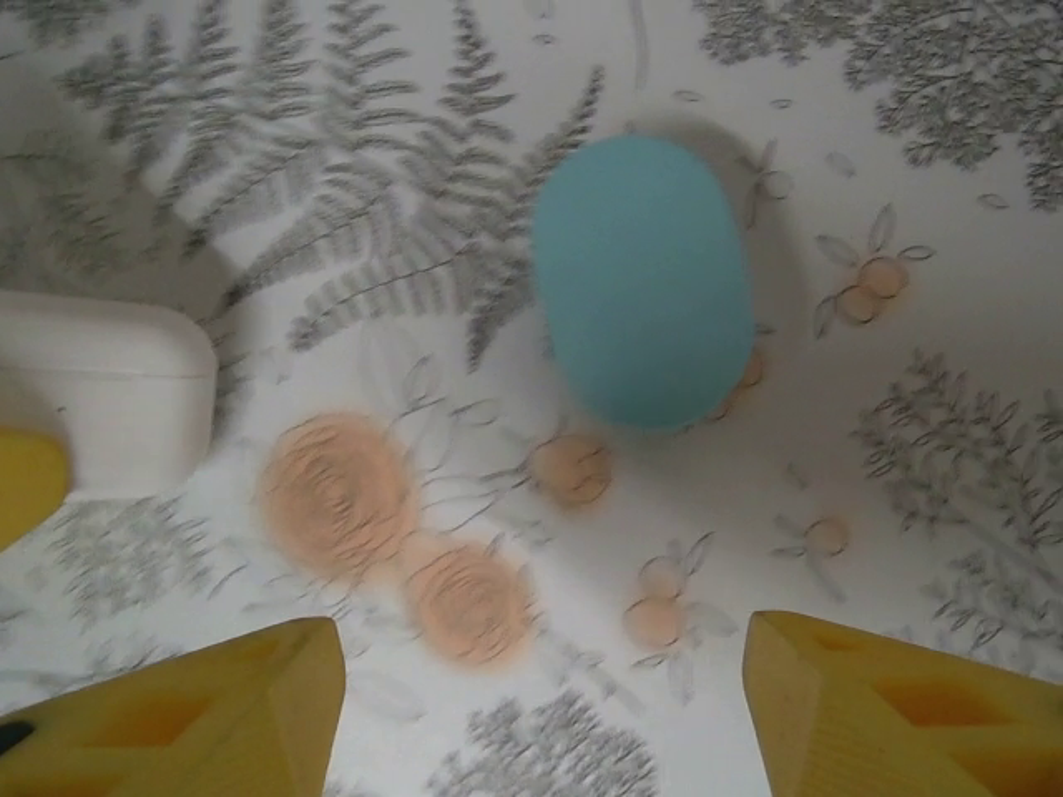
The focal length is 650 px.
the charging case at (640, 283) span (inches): 2.3
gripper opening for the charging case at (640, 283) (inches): 1.6
